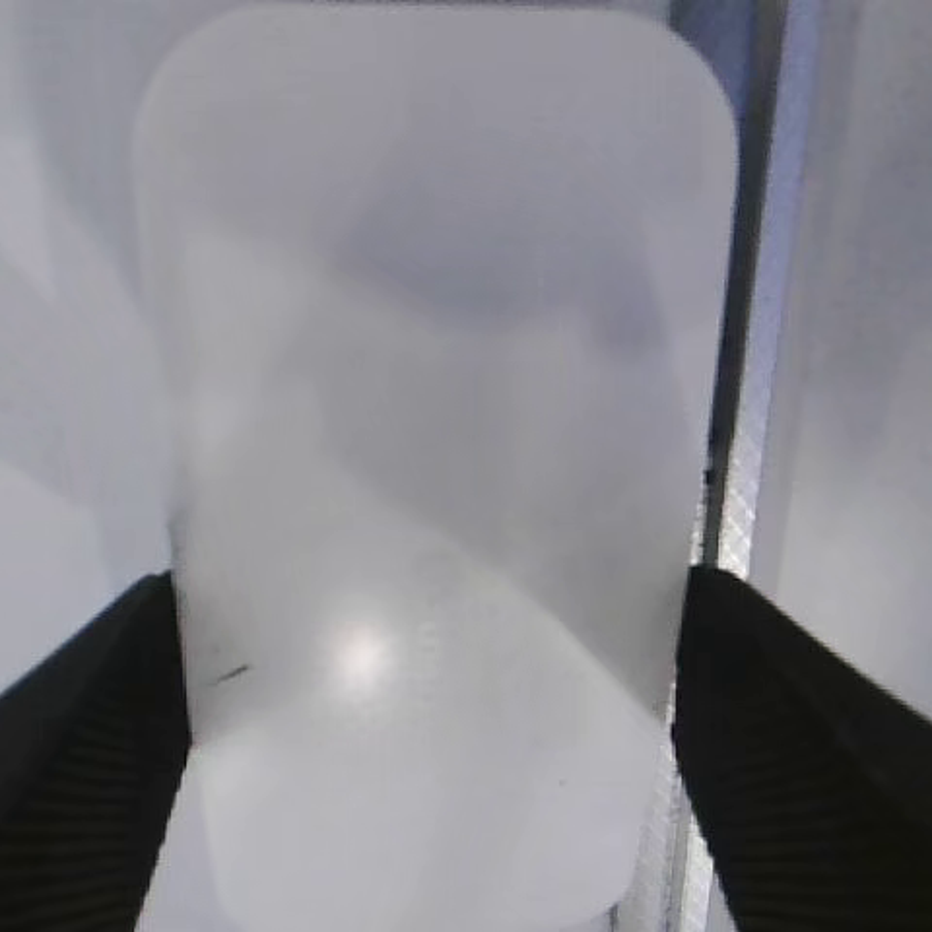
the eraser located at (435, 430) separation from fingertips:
32 mm
